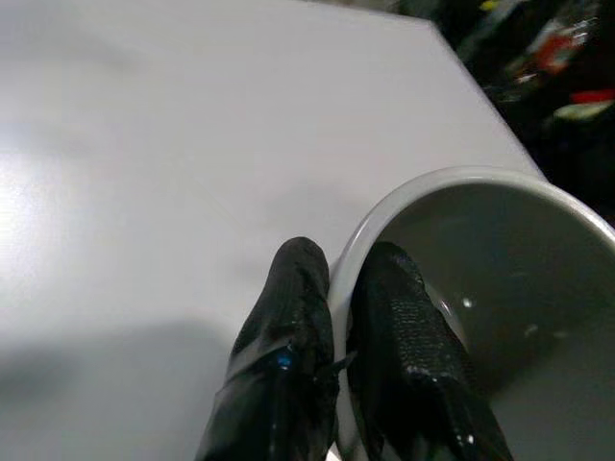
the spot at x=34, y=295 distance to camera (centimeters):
19
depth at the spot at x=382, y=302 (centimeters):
7
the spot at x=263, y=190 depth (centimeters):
27
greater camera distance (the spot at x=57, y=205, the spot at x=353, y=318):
spot at x=57, y=205
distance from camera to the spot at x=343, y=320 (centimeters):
7
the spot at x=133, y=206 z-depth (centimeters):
23
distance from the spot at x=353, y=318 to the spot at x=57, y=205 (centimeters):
20
